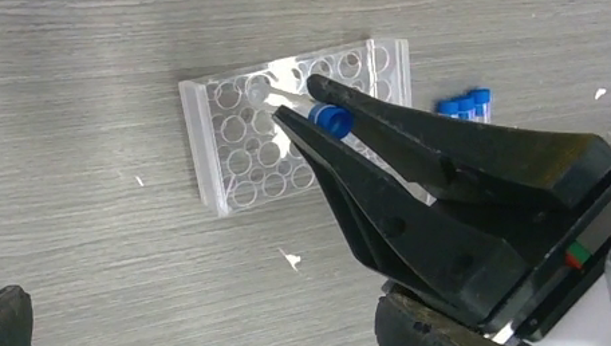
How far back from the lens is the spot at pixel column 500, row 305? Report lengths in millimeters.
approx. 173mm
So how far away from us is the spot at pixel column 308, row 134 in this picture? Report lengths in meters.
approx. 0.24m
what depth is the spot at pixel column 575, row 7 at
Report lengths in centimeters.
approx. 46cm
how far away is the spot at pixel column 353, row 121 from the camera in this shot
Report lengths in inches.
approx. 10in
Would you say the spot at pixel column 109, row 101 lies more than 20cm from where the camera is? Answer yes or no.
yes
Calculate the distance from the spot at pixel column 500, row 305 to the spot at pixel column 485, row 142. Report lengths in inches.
approx. 2in
